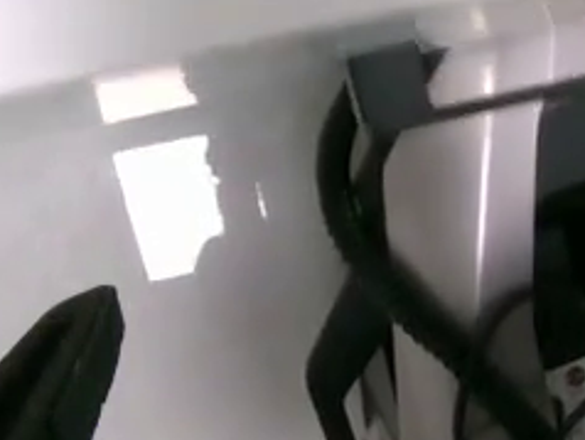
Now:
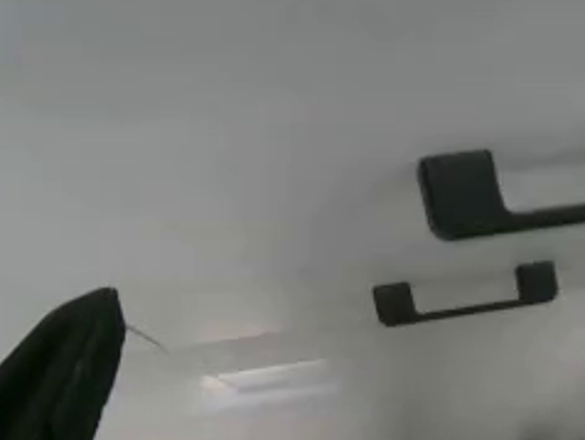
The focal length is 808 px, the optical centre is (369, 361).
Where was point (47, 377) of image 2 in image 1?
on the gripper
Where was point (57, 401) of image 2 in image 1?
on the gripper
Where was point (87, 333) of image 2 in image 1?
on the gripper
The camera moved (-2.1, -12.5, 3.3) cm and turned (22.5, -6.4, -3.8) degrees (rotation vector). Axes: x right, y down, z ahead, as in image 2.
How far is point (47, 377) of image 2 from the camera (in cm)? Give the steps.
Same point in image 1: it moves with the camera, so can't triangulate
Depth ~ 10.7 cm
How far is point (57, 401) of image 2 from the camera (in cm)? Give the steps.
Same point in image 1: it moves with the camera, so can't triangulate
Depth ~ 10.4 cm
